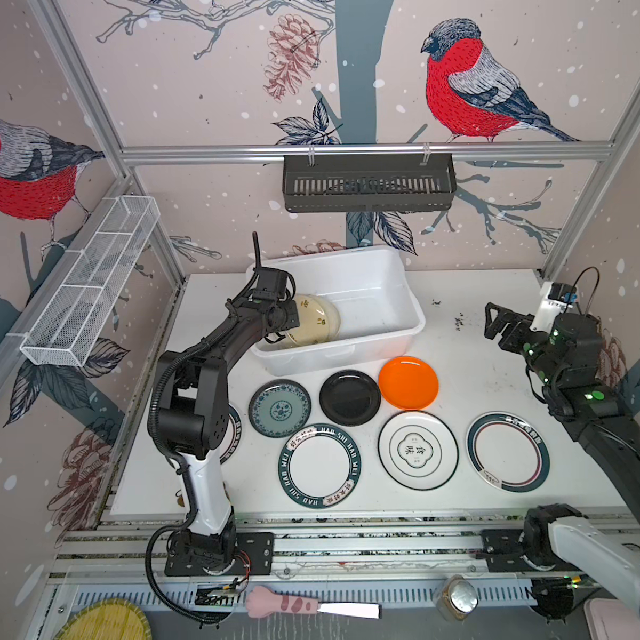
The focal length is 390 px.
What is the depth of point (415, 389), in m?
0.968
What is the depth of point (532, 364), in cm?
65.8
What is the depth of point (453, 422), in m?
0.918
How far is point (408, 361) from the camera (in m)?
1.022
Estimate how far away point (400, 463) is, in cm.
85.7
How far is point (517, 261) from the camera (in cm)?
127.3
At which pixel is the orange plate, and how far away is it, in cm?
(407, 382), 97.8 cm
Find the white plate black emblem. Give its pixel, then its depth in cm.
(417, 450), 87.5 cm
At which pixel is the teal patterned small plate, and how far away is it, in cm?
(290, 417), 92.8 cm
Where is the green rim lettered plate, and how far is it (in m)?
(320, 459), 0.860 m
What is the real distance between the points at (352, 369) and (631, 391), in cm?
67.1
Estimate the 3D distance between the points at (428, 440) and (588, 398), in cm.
41.6
